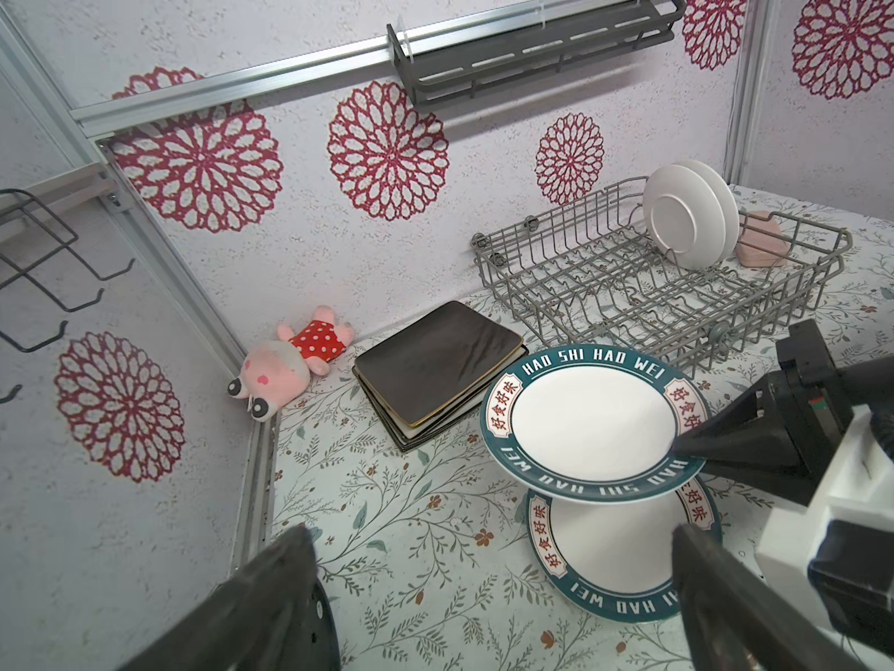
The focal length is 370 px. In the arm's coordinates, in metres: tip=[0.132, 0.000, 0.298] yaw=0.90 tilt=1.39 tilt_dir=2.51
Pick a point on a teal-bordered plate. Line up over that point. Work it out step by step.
Teal-bordered plate: at (591, 424)
Spot straight below the gripper: below the image
Error right in the image ≈ 0.053 m
Error up in the image ≈ 0.165 m
Image right, in the arm's axes = (cos(yaw), sin(yaw)) = (cos(0.90), sin(0.90)) = (0.622, 0.783)
Image up, in the arm's axes = (-sin(yaw), cos(yaw)) = (-0.783, 0.622)
Move = error right · image right + error up · image up = 0.053 · (0.622, 0.783) + 0.165 · (-0.783, 0.622) = (-0.096, 0.144) m
New position = tip + move = (0.132, 0.000) + (-0.096, 0.144) = (0.036, 0.144) m
Distance to move = √((-0.096)² + 0.144²) = 0.173 m
Lined up to begin with (within 0.02 m)? 0.173 ≥ 0.02, so no
